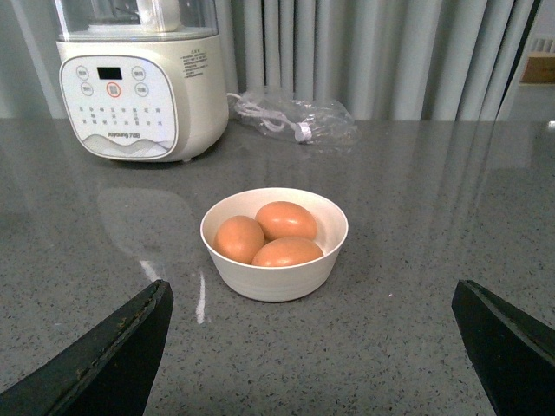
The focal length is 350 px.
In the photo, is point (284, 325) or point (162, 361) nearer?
point (162, 361)

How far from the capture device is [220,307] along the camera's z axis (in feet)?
0.856

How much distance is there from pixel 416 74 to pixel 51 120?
76.1 centimetres

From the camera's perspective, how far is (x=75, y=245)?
0.332m

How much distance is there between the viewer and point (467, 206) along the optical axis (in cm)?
39.0

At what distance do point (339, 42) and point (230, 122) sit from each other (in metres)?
0.259

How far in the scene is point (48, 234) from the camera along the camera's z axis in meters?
0.351

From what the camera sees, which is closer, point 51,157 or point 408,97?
point 51,157

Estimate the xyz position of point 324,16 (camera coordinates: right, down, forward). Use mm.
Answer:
(82, -348, 608)

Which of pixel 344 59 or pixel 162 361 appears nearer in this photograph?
pixel 162 361

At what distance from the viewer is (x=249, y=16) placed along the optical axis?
610mm

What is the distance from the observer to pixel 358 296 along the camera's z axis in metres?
0.268

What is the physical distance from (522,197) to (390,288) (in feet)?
0.823

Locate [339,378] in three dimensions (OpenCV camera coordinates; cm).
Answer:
(3.7, 10.1, 20.9)

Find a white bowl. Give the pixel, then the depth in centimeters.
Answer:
(274,283), 24.1 centimeters

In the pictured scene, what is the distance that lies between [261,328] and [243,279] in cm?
3.6

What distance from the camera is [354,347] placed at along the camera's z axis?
0.748 ft

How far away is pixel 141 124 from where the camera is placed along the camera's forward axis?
43.4cm
